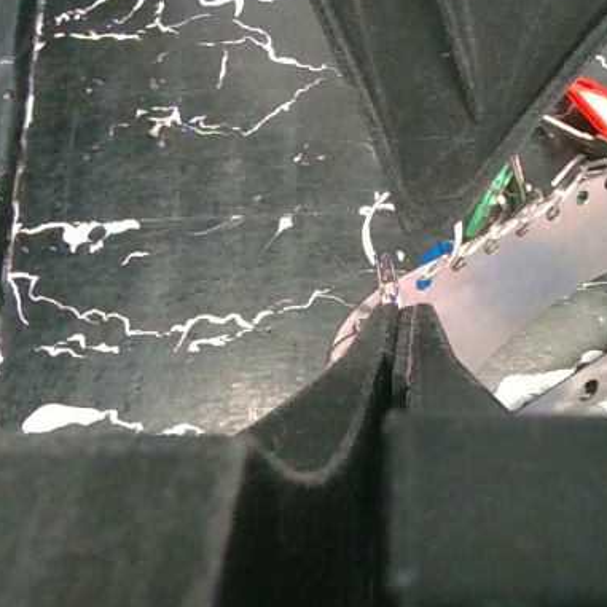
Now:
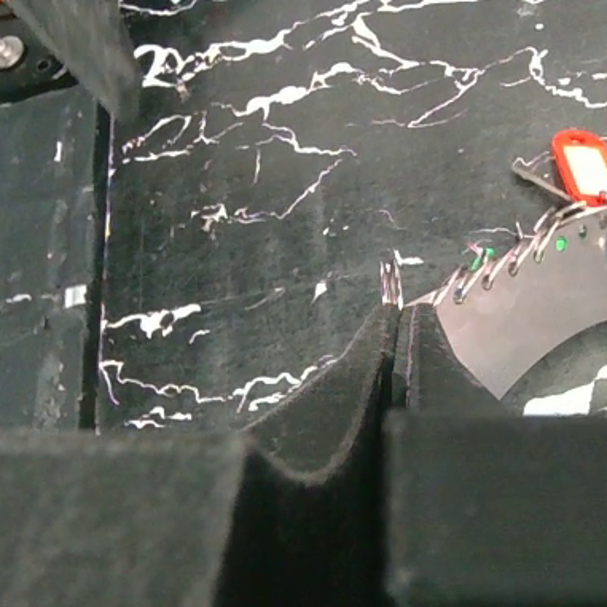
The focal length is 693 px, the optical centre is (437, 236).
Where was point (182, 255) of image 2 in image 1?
[121, 160]
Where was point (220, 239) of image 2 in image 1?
[170, 148]
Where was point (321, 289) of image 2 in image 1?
[285, 223]
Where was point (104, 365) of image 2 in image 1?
[13, 277]
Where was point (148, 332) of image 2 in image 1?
[73, 244]
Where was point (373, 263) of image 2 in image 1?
[349, 205]
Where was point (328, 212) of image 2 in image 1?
[303, 137]
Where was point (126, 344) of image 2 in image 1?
[44, 256]
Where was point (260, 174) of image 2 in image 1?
[225, 79]
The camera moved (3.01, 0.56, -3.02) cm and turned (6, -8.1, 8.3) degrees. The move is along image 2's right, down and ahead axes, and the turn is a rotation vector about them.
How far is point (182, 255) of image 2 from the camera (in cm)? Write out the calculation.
Same point in image 1: (121, 160)
Lens distortion: small
Corrected for the turn = (121, 160) rotated by (-6, 8.1, -8.3) degrees = (231, 272)
Parallax in x = 231 - 182 = 49 px
Pixels from centre = 231 - 437 = -206 px
Depth = (focal length * move right - pixels from centre * move ahead) / parallax = (693 * 3.01 - (-206) * (-3.02)) / 49 = (2085.93 - 622.12) / 49 = 1463.81 / 49 = 29.9 cm
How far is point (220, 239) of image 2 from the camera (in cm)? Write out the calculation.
Same point in image 1: (170, 148)
Lens distortion: small
Corrected for the turn = (170, 148) rotated by (-6, 8.1, -8.3) degrees = (274, 254)
Parallax in x = 274 - 220 = 54 px
Pixels from centre = 274 - 437 = -163 px
Depth = (focal length * move right - pixels from centre * move ahead) / parallax = (693 * 3.01 - (-163) * (-3.02)) / 54 = (2085.93 - 492.26) / 54 = 1593.67 / 54 = 29.5 cm
